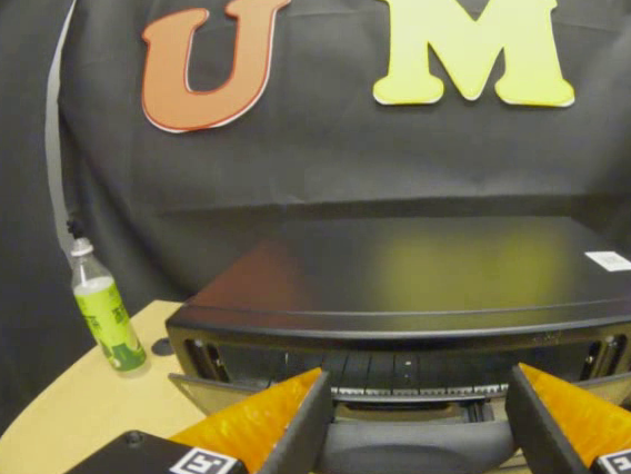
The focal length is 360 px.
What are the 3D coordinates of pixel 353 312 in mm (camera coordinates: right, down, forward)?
(19, 45, 185)

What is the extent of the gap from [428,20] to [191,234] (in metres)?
0.576

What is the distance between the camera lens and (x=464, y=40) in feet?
1.588

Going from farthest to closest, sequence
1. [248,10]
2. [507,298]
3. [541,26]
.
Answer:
[248,10] > [541,26] > [507,298]

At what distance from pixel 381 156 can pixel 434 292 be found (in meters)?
0.374

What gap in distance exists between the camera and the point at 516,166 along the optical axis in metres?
0.481

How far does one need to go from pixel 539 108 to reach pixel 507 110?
0.058 metres

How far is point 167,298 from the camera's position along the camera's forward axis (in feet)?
2.196

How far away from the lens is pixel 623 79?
0.413 meters

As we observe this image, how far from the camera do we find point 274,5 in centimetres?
53.1

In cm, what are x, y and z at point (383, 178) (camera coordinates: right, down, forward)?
(9.8, -9.9, 52.6)

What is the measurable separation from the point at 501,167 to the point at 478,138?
63 millimetres

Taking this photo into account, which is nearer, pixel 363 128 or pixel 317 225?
pixel 317 225

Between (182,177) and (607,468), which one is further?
(182,177)

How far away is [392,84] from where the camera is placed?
1.682ft

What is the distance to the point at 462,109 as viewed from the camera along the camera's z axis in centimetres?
49.4

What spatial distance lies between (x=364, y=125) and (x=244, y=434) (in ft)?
1.677

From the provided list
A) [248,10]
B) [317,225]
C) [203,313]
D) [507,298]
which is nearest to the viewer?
[507,298]

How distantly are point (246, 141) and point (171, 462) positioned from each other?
55.3 cm

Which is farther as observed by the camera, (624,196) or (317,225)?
(624,196)

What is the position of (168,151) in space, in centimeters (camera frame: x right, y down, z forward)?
(-27.2, -16.8, 59.8)

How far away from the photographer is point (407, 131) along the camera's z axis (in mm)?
514

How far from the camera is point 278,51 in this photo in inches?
21.27
